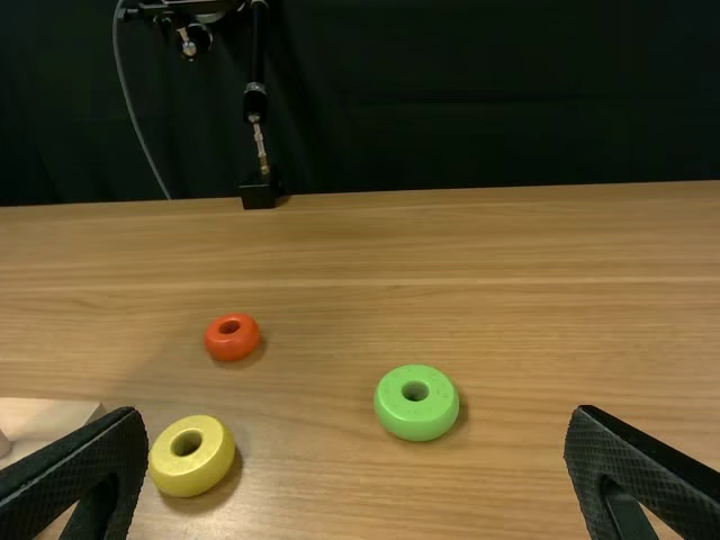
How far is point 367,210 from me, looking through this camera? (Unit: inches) around 22.1 inches
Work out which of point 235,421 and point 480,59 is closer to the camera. point 235,421
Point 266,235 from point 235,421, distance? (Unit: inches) around 11.0 inches
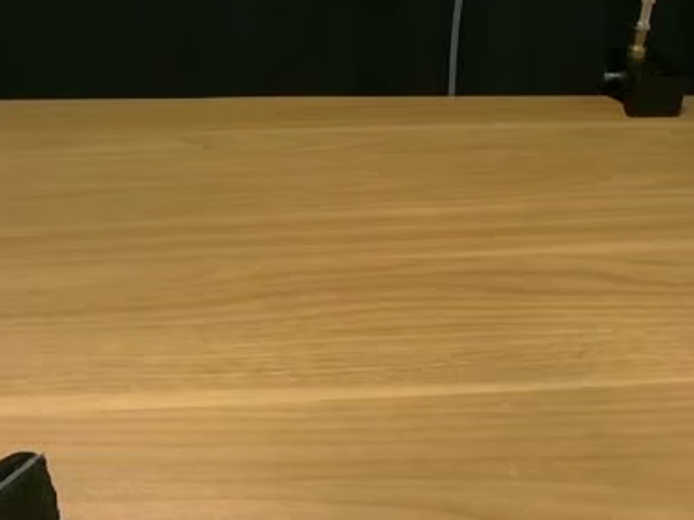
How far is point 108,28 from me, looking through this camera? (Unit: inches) around 25.8 inches
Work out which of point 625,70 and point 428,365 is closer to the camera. point 428,365
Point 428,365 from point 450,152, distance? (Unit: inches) around 9.0 inches
